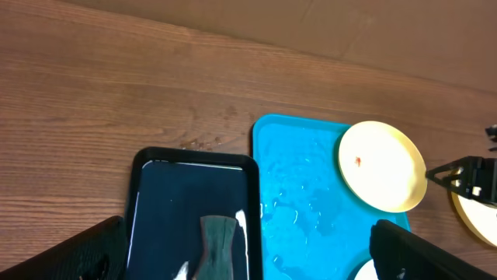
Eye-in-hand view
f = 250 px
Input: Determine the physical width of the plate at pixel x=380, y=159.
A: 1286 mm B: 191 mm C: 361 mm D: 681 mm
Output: B
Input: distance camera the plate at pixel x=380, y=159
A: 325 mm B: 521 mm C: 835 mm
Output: B
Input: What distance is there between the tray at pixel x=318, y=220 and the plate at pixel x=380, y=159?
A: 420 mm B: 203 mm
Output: B
